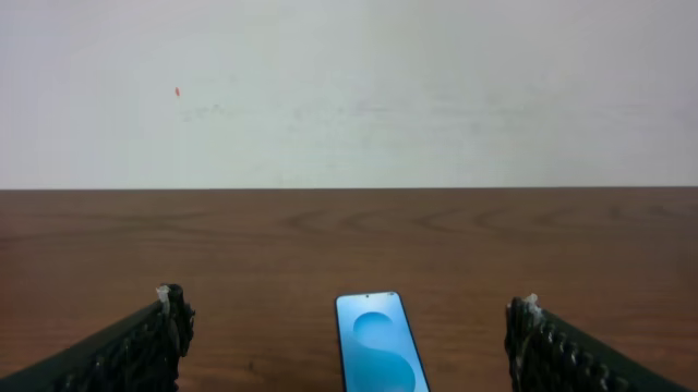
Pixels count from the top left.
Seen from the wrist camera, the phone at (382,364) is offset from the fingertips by 1.1 inches to the right.
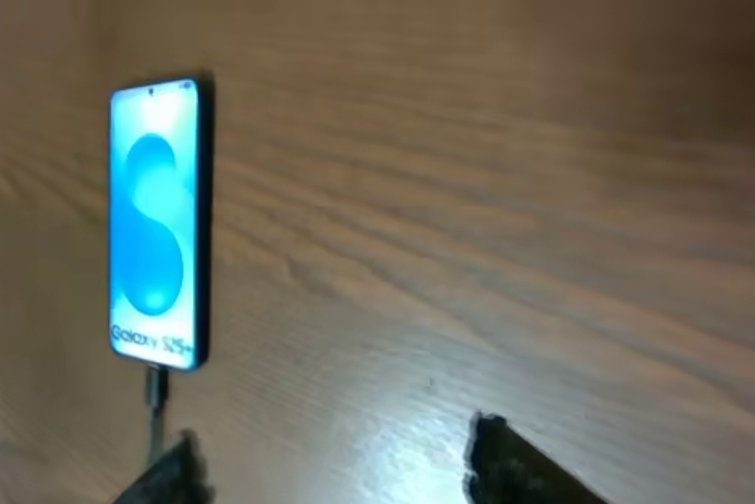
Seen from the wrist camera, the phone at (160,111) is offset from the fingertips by 3.5 inches to the left.
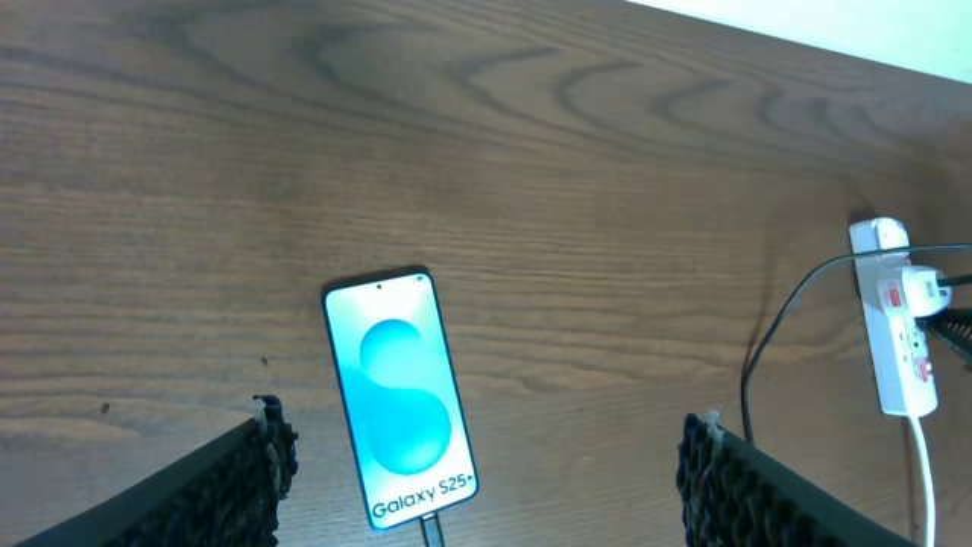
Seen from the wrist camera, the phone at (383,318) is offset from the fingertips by 2.7 inches to the left.
